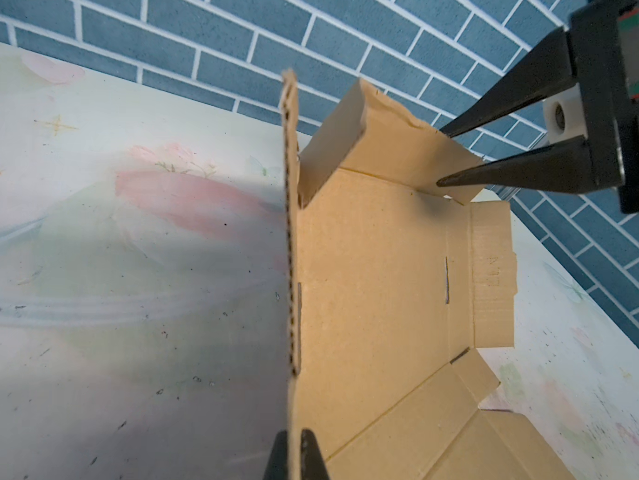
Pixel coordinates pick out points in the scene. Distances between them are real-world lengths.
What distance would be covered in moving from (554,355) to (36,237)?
1.748 feet

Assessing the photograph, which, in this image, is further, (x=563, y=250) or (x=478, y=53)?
(x=563, y=250)

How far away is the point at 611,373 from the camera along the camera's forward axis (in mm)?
441

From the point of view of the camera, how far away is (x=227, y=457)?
0.160 m

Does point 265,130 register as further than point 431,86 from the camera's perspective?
No

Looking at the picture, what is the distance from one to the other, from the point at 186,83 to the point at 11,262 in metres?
0.320

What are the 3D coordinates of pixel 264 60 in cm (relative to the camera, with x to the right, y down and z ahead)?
(-7.7, -22.3, 43.2)

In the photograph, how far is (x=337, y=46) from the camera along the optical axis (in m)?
0.451

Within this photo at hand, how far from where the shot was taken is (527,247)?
608 mm

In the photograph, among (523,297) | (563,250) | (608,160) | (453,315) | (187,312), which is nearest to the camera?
(608,160)

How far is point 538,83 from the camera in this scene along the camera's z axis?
16.2 centimetres

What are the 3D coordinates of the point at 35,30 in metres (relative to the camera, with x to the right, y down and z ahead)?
(-0.312, -0.214, 0.333)

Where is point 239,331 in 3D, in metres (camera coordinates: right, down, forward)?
(-0.058, 0.061, 0.215)

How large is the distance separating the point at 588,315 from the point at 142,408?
64.4 cm

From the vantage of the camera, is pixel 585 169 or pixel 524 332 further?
pixel 524 332

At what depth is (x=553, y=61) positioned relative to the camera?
0.154 metres

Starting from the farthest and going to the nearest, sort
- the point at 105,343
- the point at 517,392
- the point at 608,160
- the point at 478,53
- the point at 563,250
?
the point at 563,250, the point at 478,53, the point at 517,392, the point at 105,343, the point at 608,160

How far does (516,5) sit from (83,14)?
1.857 feet

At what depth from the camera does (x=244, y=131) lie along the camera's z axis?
16.03 inches

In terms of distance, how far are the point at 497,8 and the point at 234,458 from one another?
1.999ft

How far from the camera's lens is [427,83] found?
0.540 metres

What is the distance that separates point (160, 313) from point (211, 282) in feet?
0.147

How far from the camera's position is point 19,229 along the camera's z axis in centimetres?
18.9
